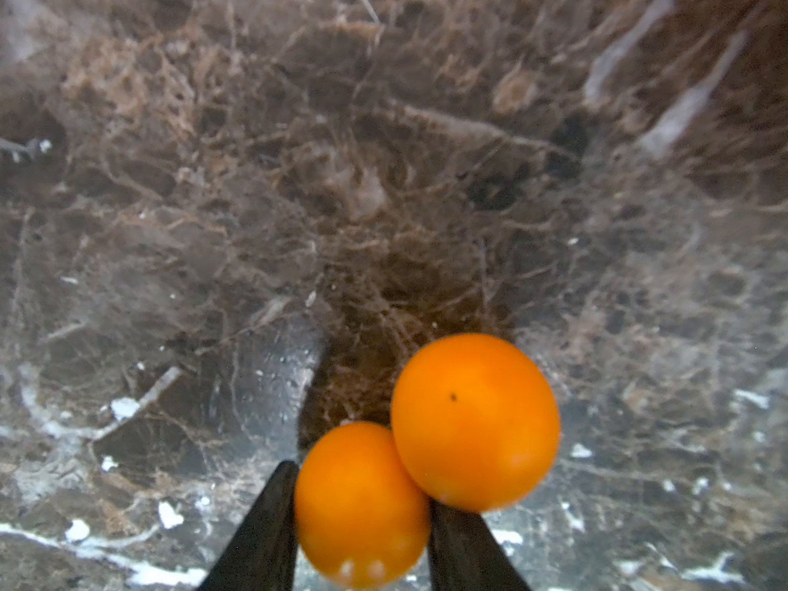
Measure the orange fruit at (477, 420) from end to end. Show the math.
Real size ≈ 3.2 cm
Endpoints: (396, 448), (553, 395)
Apparent size = √((553 - 396)² + (448 - 395)²) = 166 px
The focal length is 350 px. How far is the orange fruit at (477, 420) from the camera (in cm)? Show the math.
Distance = focal length × real size / apparent size = 350 × 3.2 / 166 = 6.7 cm
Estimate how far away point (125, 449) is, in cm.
11.0
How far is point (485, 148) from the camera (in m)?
0.075
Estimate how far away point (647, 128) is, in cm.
7.0
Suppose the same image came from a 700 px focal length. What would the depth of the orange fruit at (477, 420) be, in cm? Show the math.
Distance = focal length × real size / apparent size = 700 × 3.2 / 166 = 13.5 cm
